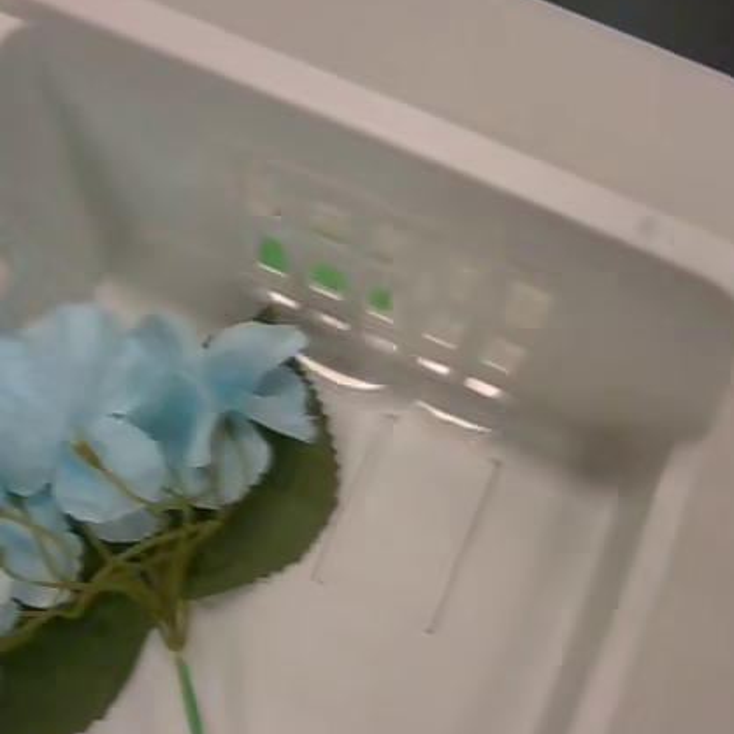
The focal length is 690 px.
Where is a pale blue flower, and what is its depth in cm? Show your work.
Pixel: (69, 395)
Edge pixels: (82, 304), (82, 518)
Size in the image = 518 - 304 = 214 px
Real size ~ 7.0 cm
Depth = focal length * real size / size in the image = 690 * 7.0 / 214 = 22.6 cm
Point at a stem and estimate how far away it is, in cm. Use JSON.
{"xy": [188, 696], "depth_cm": 25.8}
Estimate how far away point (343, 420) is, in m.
0.290
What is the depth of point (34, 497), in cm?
23.4
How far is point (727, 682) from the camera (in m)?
0.286
